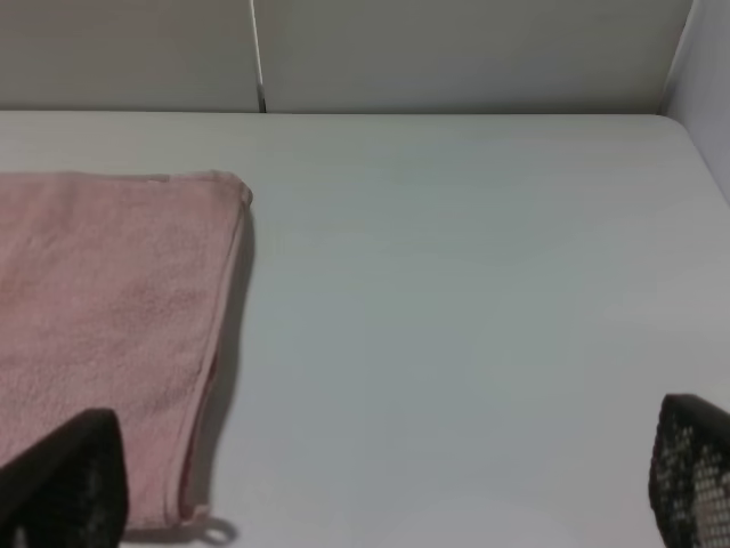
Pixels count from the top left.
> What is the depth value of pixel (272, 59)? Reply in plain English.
The picture puts pixel (272, 59) at a depth of 24.7 inches.
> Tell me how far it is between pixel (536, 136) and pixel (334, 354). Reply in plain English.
The estimated distance from pixel (334, 354) to pixel (536, 136) is 12.2 inches.
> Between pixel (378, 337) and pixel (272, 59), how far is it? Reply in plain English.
distance from pixel (272, 59) to pixel (378, 337) is roughly 11.6 inches
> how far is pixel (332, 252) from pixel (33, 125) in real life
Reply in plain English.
The straight-line distance between pixel (33, 125) and pixel (332, 252) is 12.7 inches.
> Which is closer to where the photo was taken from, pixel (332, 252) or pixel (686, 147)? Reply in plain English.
For pixel (332, 252) versus pixel (686, 147), closer to the camera is pixel (332, 252).
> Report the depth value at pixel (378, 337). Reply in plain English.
Along the camera's viewing axis, pixel (378, 337) is 18.8 inches out.
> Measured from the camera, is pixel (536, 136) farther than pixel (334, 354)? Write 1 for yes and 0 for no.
1
